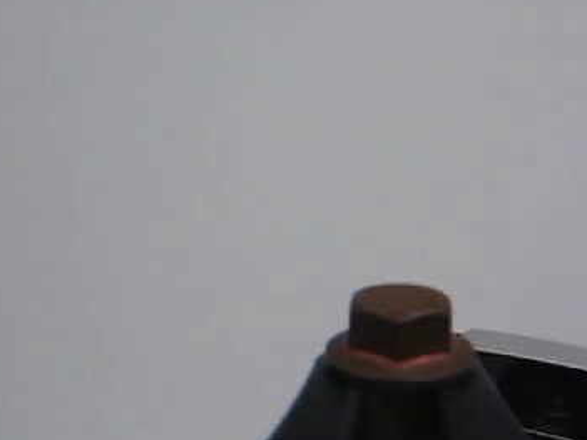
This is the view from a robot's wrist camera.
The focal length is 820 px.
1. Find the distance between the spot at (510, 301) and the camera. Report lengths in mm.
approximately 556 millimeters
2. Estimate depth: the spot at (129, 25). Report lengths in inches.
approximately 23.1 inches
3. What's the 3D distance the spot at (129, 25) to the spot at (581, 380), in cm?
approximately 44.2 centimeters
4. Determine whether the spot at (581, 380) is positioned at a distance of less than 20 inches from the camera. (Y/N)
Y
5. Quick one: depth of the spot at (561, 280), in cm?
approximately 54.5 centimeters
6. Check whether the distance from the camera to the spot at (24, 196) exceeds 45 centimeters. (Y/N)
Y
